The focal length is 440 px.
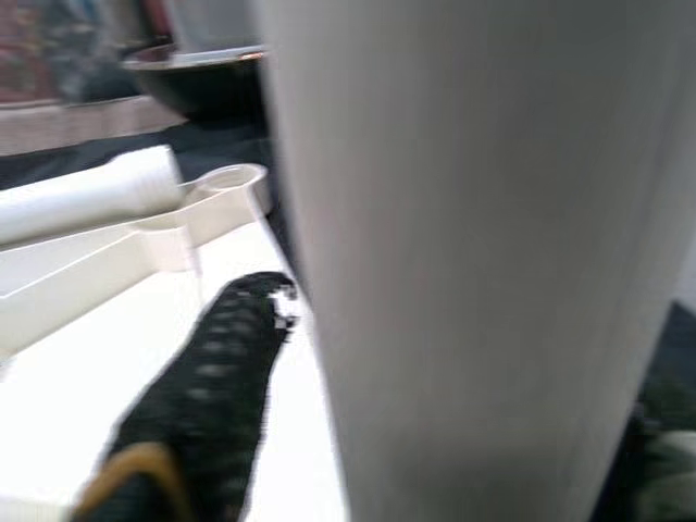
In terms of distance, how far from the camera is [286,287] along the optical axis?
9.0 cm

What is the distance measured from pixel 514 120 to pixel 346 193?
0.054 ft

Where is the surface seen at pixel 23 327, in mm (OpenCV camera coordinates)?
(-180, 41, 243)

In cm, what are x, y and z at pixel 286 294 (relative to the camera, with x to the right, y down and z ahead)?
(-1.3, 0.8, 8.9)

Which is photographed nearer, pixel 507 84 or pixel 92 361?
pixel 507 84

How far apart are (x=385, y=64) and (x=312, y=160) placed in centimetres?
1.2

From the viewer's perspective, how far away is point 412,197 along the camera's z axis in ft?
0.14

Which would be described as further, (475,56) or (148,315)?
(148,315)

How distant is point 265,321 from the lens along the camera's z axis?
0.259 feet

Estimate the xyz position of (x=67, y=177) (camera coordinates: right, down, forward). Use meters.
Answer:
(-0.196, -0.053, 0.305)

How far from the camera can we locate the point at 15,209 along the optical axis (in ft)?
0.96

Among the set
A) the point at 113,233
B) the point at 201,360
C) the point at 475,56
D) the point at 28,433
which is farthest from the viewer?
the point at 113,233

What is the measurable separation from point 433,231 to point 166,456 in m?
0.04

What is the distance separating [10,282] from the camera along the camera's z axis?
0.28 m

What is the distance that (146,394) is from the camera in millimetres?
61

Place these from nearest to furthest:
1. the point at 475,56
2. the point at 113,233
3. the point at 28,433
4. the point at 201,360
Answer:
1. the point at 475,56
2. the point at 201,360
3. the point at 28,433
4. the point at 113,233

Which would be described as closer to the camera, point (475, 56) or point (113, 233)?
point (475, 56)

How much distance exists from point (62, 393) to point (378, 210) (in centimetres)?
22.7

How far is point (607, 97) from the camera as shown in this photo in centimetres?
3.8

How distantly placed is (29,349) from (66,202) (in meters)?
0.11

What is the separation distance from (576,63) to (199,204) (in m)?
0.31

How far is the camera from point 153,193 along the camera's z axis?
12.42 inches

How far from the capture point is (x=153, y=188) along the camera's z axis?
1.034ft
